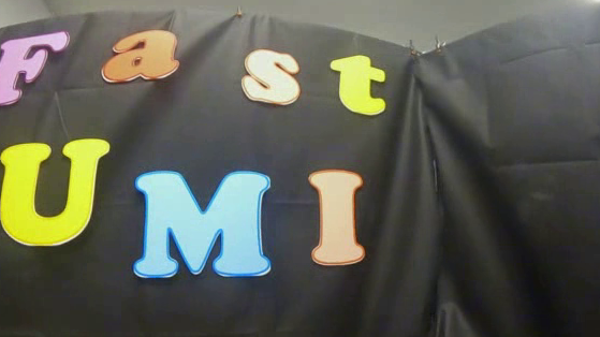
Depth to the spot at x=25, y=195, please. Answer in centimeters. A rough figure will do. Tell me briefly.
Relative to the camera, the spot at x=25, y=195 sits at a depth of 73 centimeters.
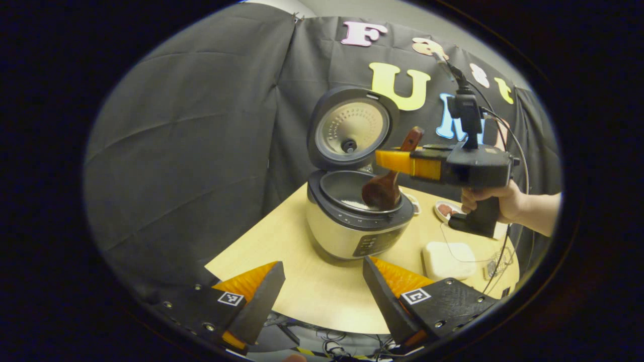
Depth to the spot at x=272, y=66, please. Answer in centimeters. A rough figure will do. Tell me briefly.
Relative to the camera, the spot at x=272, y=66 sits at a depth of 67 centimeters.
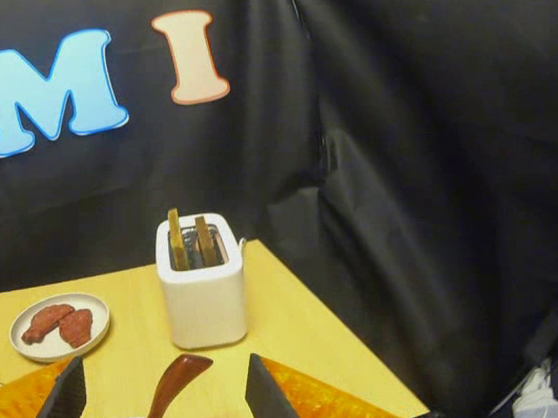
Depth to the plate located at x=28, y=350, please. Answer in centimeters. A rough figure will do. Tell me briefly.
Relative to the camera, the plate located at x=28, y=350 sits at a depth of 43 centimeters.
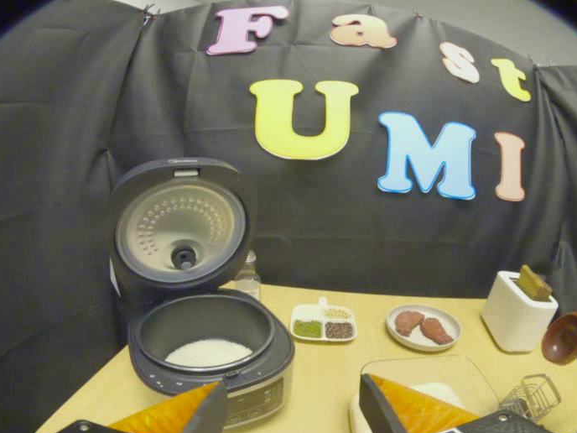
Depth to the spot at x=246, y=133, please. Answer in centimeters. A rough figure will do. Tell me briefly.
Relative to the camera, the spot at x=246, y=133 sits at a depth of 84 centimeters.
